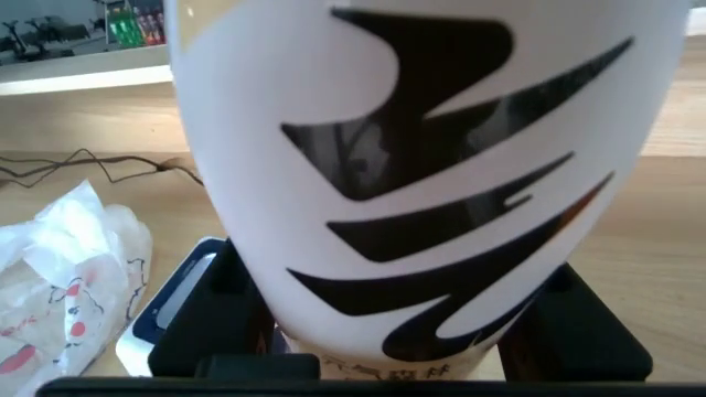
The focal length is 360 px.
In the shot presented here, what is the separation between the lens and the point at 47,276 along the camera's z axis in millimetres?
362

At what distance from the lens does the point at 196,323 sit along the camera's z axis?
0.076 m

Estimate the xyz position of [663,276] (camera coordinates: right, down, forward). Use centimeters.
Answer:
(22.2, 5.5, 25.7)

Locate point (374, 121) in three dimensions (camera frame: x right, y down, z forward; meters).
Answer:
(0.003, -0.010, 0.045)

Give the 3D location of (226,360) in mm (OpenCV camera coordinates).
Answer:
(-22, 29, 65)

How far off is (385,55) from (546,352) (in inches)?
2.64

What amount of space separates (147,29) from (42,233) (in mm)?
1968

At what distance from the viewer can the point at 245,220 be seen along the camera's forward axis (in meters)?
0.062

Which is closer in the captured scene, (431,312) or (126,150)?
(431,312)

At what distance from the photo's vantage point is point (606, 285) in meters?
0.261

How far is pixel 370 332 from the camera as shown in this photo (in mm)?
70

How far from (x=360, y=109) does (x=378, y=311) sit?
0.038 meters

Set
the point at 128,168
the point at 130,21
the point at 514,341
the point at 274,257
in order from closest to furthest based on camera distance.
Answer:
the point at 274,257 → the point at 514,341 → the point at 128,168 → the point at 130,21

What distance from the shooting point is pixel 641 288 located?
0.254 metres

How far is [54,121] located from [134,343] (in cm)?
65.8

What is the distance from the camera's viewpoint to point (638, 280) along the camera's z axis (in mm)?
259

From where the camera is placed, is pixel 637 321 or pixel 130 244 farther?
pixel 130 244

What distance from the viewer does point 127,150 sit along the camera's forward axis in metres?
0.650

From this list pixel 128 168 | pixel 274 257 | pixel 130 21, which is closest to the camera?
pixel 274 257

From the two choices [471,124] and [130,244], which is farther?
[130,244]

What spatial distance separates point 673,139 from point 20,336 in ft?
2.065

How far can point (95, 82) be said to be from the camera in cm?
47.3
